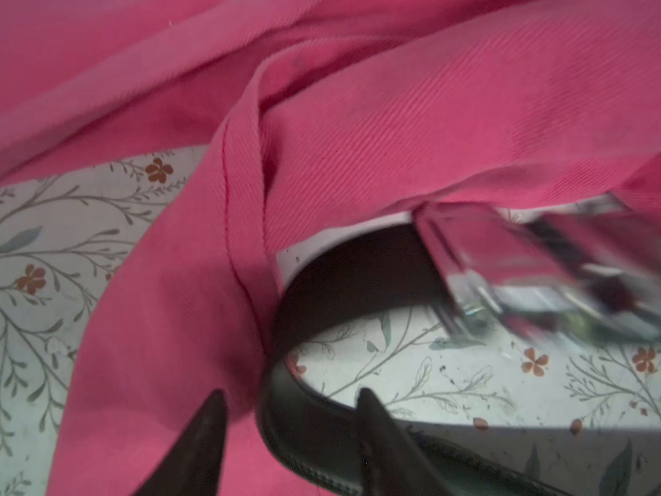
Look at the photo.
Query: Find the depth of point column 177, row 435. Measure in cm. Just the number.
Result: 10.6
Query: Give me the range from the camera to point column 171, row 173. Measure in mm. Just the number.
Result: 143
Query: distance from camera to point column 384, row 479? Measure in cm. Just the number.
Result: 7.1
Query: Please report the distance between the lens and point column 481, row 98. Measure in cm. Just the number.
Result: 9.3
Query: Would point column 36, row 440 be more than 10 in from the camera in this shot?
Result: No.
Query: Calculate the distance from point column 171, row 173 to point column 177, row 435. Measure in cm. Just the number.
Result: 11.8
